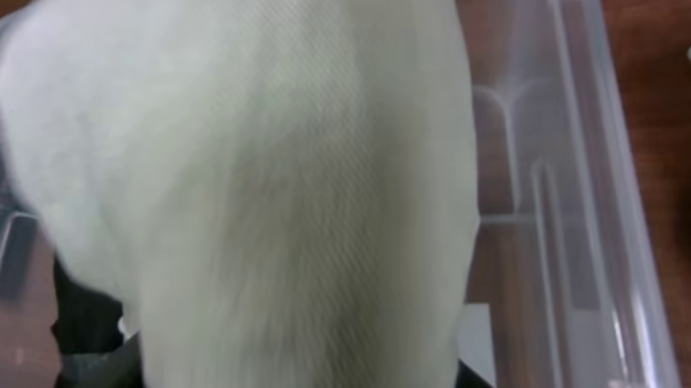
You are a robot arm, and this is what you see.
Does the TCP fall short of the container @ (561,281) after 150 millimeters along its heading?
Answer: No.
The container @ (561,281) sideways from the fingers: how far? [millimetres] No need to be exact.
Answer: My estimate is 120 millimeters right.
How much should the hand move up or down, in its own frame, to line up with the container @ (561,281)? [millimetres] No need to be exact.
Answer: You'd move 51 millimeters down.
